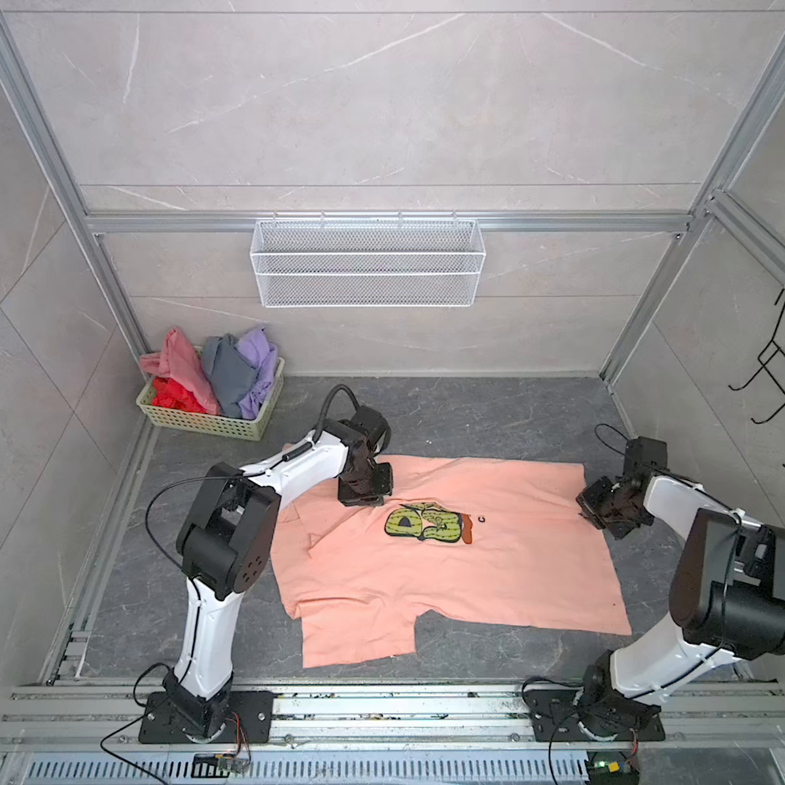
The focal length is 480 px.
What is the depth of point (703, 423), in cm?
95.0
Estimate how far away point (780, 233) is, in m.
0.772
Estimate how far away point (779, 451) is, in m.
0.781
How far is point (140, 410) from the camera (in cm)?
107.9
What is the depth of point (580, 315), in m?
1.124
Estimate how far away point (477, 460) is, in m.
1.077
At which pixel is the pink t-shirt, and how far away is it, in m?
(179, 362), 1.073 m
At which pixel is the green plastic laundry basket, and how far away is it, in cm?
(251, 428), 105.2 cm
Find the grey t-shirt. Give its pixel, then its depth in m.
(229, 375), 1.090 m
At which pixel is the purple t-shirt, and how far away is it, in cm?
(254, 348), 108.1 cm
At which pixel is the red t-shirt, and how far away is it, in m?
(165, 393), 1.011 m
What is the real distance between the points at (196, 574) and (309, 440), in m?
0.217
